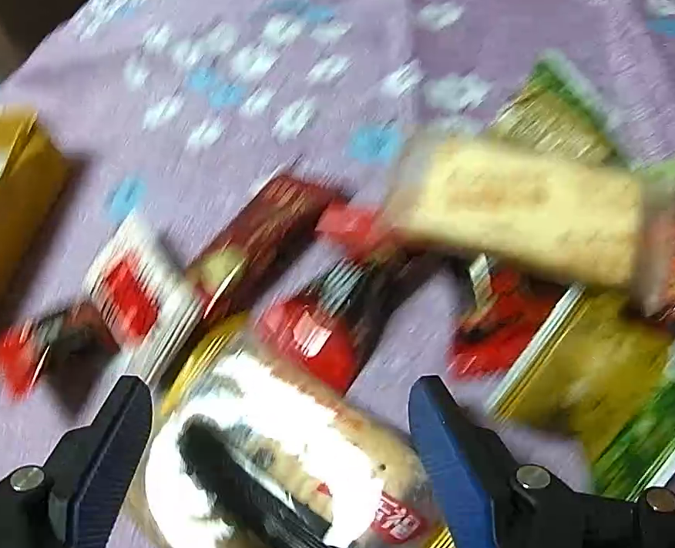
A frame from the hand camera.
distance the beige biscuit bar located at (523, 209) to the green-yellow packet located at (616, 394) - 55 mm
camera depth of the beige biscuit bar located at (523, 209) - 123 mm
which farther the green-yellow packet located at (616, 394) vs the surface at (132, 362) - The surface at (132, 362)
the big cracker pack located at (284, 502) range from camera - 109 mm
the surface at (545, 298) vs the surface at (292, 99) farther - The surface at (292, 99)
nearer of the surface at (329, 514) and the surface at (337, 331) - The surface at (329, 514)
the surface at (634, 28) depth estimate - 173 mm
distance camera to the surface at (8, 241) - 202 mm
